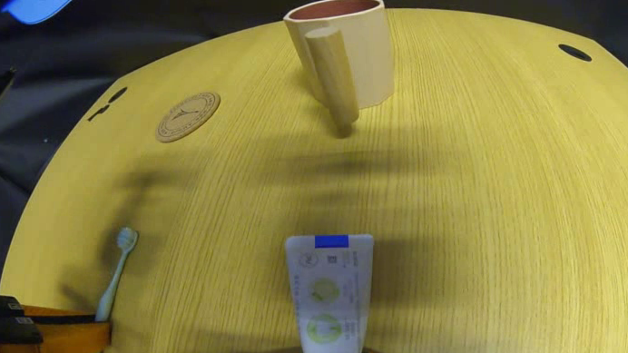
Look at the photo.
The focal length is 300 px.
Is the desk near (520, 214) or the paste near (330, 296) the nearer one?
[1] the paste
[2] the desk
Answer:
1
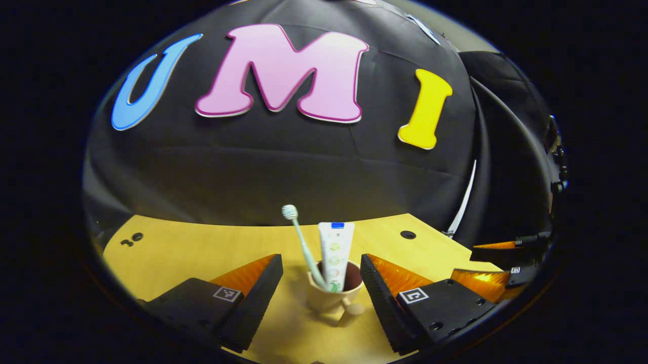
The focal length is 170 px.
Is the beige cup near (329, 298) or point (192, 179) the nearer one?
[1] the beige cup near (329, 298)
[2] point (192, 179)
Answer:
1
